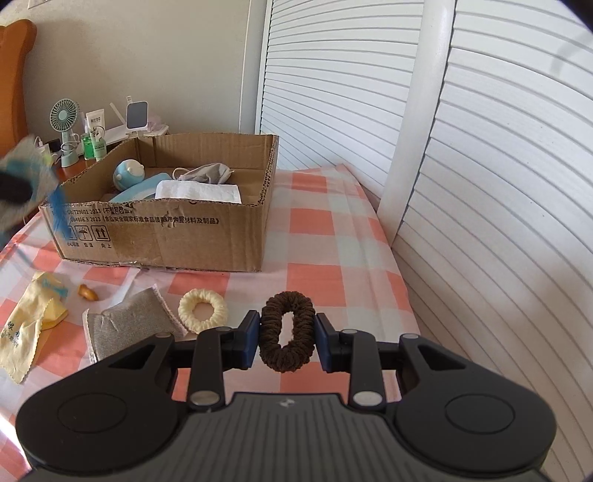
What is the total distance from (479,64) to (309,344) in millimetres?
319

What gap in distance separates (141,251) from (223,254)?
0.085 metres

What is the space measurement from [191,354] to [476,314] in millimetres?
317

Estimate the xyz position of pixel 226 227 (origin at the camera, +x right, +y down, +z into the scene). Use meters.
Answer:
(-0.055, -0.023, 0.230)

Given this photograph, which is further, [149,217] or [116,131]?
[116,131]

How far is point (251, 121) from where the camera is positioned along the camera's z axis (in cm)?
97.3

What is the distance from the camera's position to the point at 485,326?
256 millimetres

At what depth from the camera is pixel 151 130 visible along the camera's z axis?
733 millimetres

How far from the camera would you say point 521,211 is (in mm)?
200

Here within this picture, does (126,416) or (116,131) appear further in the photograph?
(116,131)

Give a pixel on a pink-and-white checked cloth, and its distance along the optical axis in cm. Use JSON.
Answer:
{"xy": [315, 230], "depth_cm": 33.9}

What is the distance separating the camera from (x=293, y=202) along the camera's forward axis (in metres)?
0.386

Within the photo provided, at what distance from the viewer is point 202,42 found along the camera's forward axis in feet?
2.348

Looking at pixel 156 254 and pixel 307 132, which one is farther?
pixel 307 132

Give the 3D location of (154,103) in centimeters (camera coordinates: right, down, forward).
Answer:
(-48.8, -53.9, 79.5)

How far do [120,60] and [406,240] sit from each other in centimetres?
102.0

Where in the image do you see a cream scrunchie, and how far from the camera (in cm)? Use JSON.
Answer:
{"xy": [203, 309], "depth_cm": 23.1}

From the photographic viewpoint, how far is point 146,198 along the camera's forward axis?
0.316m

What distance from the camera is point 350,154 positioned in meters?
0.508

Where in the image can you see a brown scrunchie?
(287, 329)

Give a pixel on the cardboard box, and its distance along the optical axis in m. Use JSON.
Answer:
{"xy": [166, 222], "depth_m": 0.225}
